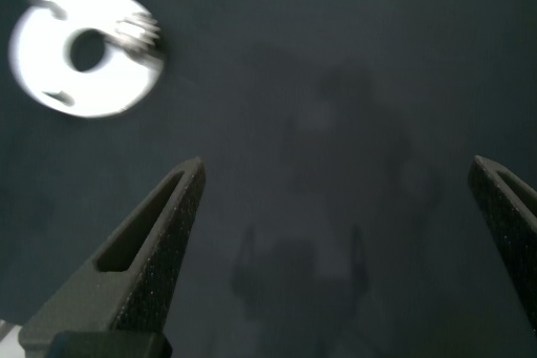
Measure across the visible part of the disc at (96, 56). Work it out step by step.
Real span ≈ 15.2 cm
Edges: (9, 56), (159, 56)
Apparent span = 159 - 9 = 150 px
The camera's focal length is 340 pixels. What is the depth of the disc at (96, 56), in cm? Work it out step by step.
Depth = focal length * real span / apparent span = 340 * 15.2 / 150 = 34.5 cm
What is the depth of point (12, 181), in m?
0.333
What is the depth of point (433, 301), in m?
0.348
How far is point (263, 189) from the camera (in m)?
0.349
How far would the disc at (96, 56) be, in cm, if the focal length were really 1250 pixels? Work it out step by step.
Depth = focal length * real span / apparent span = 1250 * 15.2 / 150 = 126.7 cm
